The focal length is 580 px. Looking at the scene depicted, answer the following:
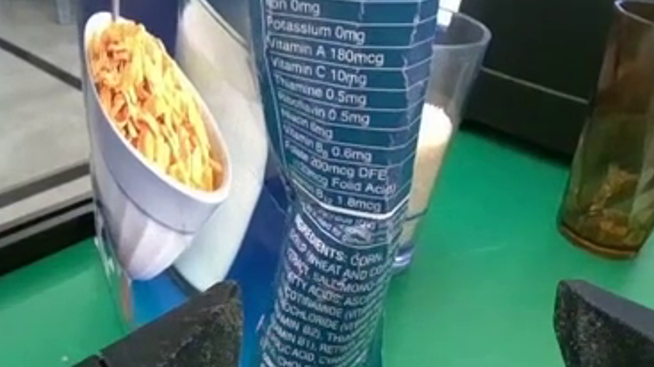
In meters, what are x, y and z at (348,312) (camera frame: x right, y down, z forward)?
(0.006, 0.034, 0.149)

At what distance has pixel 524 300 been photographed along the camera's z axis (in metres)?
0.35

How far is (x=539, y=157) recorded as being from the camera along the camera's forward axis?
1.715ft

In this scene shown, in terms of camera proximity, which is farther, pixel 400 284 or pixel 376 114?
pixel 400 284

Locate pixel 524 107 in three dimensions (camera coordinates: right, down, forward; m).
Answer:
(0.179, -0.068, 0.519)

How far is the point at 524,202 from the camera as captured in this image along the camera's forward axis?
454 millimetres

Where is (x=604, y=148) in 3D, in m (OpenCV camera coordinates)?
(0.181, -0.023, 0.370)

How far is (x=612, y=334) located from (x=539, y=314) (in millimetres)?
278

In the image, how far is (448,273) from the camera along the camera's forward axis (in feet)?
1.20

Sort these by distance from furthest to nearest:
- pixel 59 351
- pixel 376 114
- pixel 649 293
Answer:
pixel 649 293 > pixel 59 351 > pixel 376 114

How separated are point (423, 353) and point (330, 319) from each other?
0.567 feet

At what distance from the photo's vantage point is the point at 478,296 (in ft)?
1.15

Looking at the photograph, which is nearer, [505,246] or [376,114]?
[376,114]

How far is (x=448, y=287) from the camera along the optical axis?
354 mm

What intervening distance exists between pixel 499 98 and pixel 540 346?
273 mm

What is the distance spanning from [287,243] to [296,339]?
0.03 meters

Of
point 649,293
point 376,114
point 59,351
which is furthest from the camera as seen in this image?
point 649,293

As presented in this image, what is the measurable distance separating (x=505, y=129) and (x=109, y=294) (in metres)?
0.38

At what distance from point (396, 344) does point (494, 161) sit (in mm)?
252

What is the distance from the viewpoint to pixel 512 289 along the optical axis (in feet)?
1.18

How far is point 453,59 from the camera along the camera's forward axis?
11.15 inches

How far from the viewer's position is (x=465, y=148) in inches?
20.54

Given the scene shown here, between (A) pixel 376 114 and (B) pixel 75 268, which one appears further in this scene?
(B) pixel 75 268
